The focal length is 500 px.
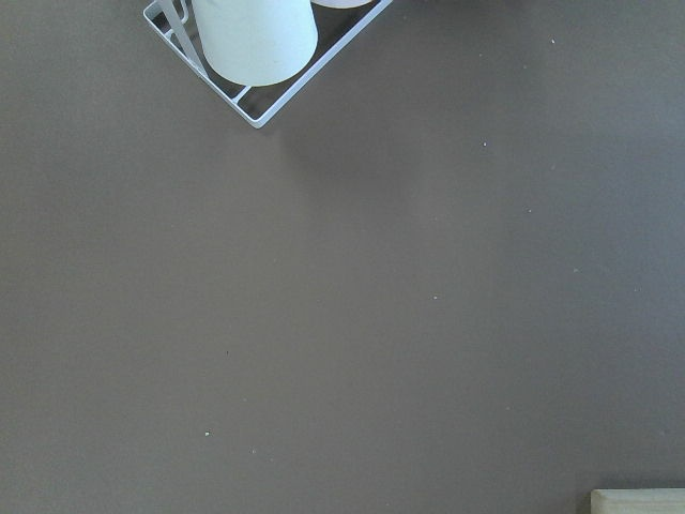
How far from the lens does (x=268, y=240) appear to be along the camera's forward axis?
0.40m

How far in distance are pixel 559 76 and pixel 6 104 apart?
45.9cm

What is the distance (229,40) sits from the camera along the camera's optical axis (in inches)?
11.43

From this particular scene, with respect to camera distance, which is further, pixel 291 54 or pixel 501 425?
pixel 501 425

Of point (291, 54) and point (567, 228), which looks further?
point (567, 228)

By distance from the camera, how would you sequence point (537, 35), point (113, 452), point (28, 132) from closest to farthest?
point (113, 452), point (28, 132), point (537, 35)

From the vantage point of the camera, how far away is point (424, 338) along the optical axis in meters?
0.39

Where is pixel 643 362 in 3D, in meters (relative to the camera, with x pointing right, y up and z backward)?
(0.241, -0.082, -0.398)

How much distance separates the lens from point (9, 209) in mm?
393

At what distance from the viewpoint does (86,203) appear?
0.40 meters

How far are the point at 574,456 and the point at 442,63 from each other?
33.5 centimetres

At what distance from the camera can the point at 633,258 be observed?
40.8 cm

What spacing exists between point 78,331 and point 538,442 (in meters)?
0.37

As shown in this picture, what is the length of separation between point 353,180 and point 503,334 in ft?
0.57

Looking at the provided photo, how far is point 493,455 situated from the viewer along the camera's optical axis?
0.39m

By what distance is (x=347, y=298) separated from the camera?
395 millimetres

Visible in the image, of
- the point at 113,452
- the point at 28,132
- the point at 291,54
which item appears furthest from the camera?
the point at 28,132

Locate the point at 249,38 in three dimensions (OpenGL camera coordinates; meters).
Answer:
(-0.054, 0.129, -0.289)

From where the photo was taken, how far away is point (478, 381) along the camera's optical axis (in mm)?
391

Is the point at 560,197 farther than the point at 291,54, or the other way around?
the point at 560,197

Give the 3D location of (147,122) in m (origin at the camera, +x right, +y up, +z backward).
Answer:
(-0.159, 0.112, -0.405)

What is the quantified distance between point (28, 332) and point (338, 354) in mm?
240

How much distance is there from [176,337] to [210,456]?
3.69 inches
